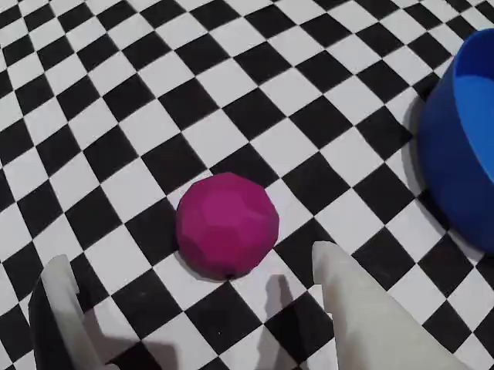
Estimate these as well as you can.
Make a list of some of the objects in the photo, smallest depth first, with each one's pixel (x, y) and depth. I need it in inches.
- magenta faceted ball: [227, 223]; 4.9 in
- blue plastic bowl: [455, 134]; 5.5 in

